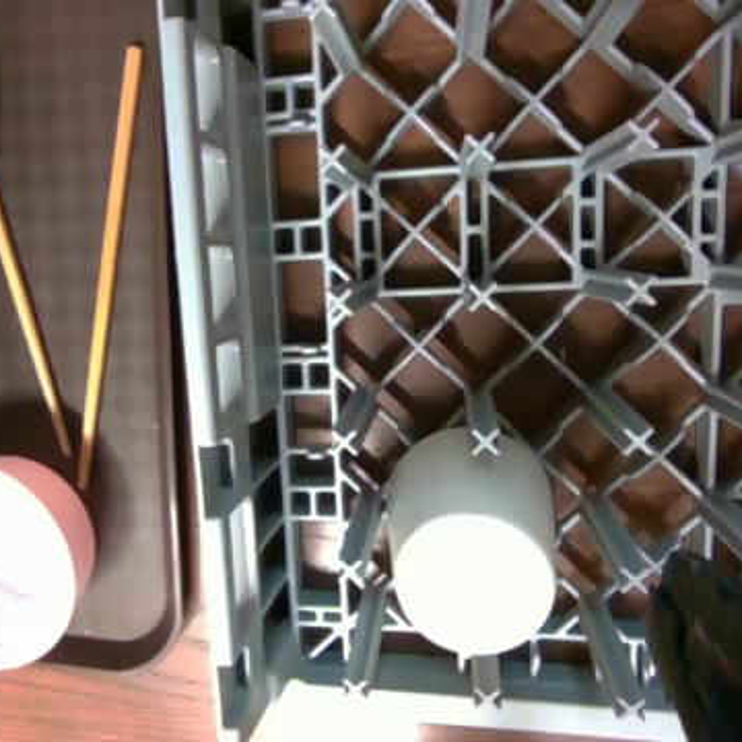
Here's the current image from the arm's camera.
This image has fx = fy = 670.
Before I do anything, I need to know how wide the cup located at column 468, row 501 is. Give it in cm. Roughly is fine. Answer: 6 cm
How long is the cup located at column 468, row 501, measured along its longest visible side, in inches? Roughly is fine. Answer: 3 in
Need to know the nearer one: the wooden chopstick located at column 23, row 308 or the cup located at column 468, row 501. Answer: The cup
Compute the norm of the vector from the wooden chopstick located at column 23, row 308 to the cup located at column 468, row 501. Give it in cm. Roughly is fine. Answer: 27 cm
